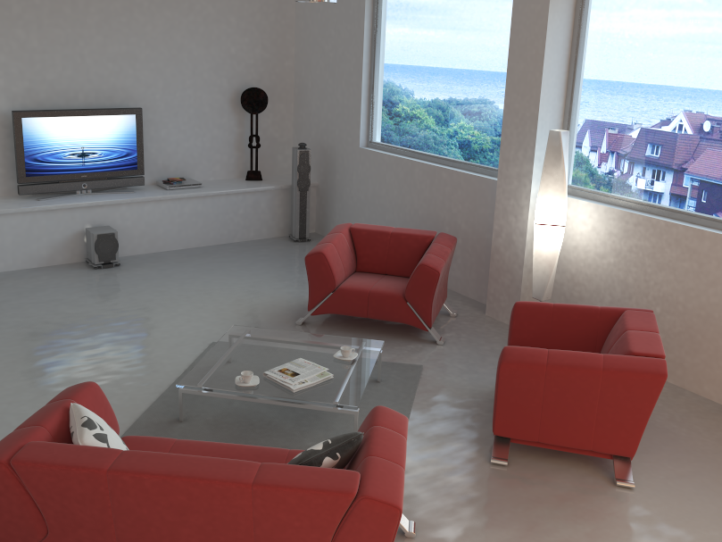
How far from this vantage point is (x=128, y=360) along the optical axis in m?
5.98

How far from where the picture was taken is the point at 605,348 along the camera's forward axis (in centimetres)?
519

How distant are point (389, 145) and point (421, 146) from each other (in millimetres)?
557

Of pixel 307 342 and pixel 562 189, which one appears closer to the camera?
pixel 307 342

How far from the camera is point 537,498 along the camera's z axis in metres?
4.46

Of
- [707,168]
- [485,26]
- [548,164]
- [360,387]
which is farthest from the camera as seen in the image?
[485,26]

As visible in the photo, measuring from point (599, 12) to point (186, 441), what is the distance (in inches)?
180

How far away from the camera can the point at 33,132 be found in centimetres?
807

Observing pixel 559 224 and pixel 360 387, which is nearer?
pixel 360 387

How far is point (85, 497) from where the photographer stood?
3.24 metres

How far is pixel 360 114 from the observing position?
8.84 meters

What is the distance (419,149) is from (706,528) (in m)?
4.94

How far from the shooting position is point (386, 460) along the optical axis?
342 cm

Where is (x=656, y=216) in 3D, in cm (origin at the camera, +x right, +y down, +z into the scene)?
(221, -41, 599)

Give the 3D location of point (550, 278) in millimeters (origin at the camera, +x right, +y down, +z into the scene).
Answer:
(1510, 55, 6374)

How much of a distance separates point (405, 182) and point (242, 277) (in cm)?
197

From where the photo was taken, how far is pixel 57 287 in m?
7.54

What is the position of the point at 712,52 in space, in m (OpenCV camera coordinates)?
(2.44, -1.52, 5.53)

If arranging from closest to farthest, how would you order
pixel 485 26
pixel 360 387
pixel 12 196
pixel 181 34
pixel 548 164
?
1. pixel 360 387
2. pixel 548 164
3. pixel 485 26
4. pixel 12 196
5. pixel 181 34

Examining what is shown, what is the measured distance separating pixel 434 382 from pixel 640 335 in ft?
5.15

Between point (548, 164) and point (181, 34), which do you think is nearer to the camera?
point (548, 164)

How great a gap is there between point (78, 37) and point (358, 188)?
11.3 ft

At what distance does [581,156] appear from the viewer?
6.57m
